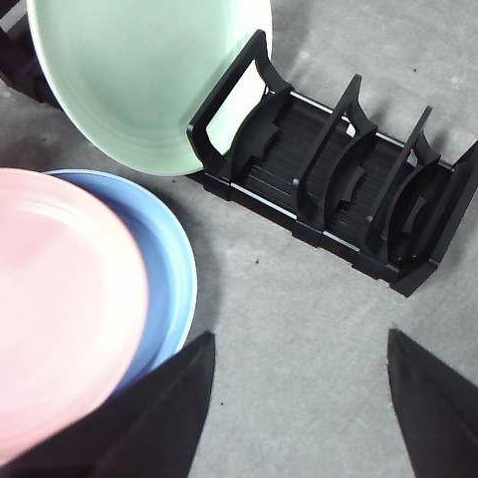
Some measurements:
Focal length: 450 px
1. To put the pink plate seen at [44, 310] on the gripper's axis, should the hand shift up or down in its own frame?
down
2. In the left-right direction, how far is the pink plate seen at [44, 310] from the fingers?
18.3 cm left
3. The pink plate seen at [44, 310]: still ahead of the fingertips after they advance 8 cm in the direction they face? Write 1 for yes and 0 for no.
1
